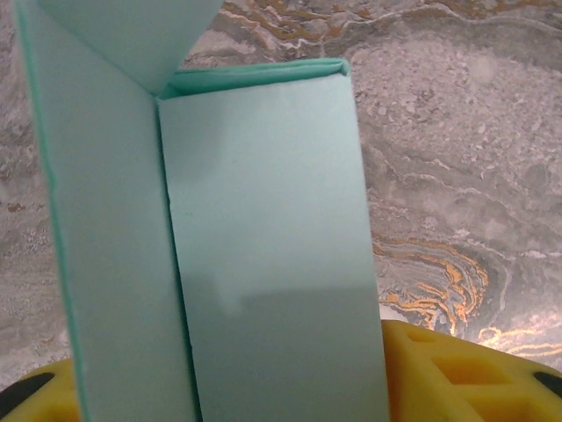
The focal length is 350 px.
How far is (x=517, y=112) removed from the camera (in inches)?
6.08

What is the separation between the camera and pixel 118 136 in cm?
5.3

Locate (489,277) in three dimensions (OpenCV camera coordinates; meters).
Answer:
(0.097, 0.031, 0.162)

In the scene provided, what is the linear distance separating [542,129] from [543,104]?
0.037 feet

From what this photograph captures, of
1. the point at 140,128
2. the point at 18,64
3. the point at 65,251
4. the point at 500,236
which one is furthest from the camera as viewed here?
the point at 18,64

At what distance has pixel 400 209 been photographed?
16.6 centimetres

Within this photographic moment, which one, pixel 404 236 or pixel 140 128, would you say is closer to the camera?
pixel 140 128

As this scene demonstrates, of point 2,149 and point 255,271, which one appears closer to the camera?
point 255,271

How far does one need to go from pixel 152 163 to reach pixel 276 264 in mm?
31

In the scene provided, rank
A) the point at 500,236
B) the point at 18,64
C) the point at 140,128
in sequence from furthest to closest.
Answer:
the point at 18,64, the point at 500,236, the point at 140,128

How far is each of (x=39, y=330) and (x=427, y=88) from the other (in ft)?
0.83

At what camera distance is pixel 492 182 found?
15.8 centimetres

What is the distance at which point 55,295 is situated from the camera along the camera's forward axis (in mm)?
200

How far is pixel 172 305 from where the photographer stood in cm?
6.6

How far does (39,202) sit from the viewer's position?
197 mm

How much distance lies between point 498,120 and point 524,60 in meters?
0.03

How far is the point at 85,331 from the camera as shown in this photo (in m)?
0.04

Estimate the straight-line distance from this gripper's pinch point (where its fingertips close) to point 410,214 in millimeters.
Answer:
99

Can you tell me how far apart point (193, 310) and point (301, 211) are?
0.097ft

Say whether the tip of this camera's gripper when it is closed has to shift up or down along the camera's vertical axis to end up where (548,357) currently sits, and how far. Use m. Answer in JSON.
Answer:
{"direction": "down", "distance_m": 0.033}

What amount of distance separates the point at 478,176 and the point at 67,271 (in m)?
0.17

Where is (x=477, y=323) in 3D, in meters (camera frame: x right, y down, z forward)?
(0.092, 0.054, 0.164)

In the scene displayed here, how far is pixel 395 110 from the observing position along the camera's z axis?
0.534ft

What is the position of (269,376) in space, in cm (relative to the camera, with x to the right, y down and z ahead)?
(-0.3, 3.4, 7.1)

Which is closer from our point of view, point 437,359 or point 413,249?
point 437,359

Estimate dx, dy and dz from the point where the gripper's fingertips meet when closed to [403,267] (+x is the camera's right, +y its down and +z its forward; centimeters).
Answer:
(5.6, -0.8, 7.5)

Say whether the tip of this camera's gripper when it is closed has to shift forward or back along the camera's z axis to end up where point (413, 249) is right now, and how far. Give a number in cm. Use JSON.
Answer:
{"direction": "forward", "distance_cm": 7.3}
